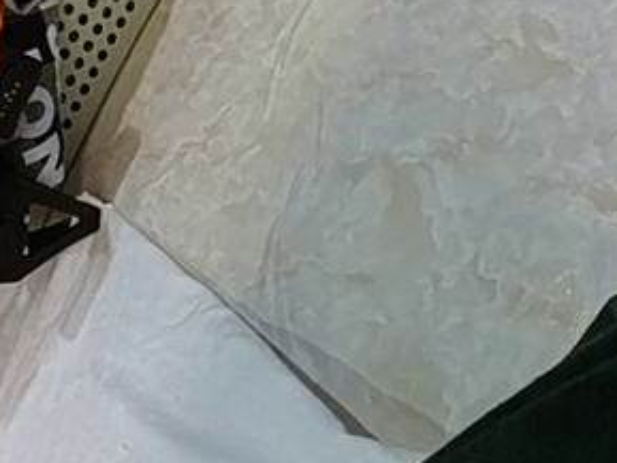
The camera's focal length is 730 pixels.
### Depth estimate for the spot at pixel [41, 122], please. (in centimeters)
about 48.2 centimeters

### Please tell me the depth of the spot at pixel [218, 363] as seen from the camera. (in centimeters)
about 38.3 centimeters

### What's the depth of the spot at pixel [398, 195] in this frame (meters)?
about 0.345 meters

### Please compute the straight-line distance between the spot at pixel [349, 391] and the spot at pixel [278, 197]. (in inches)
about 4.7 inches

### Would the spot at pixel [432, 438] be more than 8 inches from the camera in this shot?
yes

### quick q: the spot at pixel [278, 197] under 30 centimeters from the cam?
no

